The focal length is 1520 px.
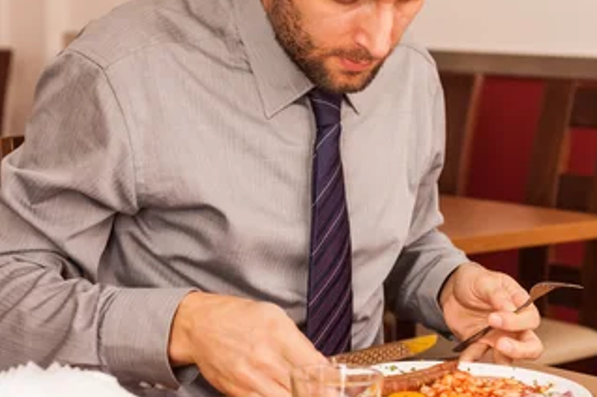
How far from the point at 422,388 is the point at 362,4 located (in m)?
0.46

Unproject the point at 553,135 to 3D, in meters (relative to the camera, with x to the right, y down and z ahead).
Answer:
(0.63, -0.16, 3.75)

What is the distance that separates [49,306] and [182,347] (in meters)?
0.17

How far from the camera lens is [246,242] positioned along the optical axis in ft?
5.91

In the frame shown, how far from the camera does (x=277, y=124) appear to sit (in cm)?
184

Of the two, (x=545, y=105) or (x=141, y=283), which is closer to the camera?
(x=141, y=283)

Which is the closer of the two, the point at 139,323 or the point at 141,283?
the point at 139,323

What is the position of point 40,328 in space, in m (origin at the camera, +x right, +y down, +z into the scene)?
(-0.27, 0.13, 1.59)

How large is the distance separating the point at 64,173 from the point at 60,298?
0.18m

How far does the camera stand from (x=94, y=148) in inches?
68.6

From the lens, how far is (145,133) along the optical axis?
5.79 feet

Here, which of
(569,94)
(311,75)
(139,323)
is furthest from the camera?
(569,94)

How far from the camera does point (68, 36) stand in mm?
5817

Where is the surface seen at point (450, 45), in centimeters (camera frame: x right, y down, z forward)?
(42, -43, 424)

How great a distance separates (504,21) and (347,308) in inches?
92.0

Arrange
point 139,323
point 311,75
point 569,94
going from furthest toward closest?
1. point 569,94
2. point 311,75
3. point 139,323

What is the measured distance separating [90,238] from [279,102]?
282mm

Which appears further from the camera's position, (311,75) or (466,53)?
(466,53)

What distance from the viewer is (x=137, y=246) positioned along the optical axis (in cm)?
183

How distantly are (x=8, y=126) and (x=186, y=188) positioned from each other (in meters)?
4.30

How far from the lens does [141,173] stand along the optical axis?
69.1 inches

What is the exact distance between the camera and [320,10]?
5.74 feet

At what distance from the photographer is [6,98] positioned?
5911 mm
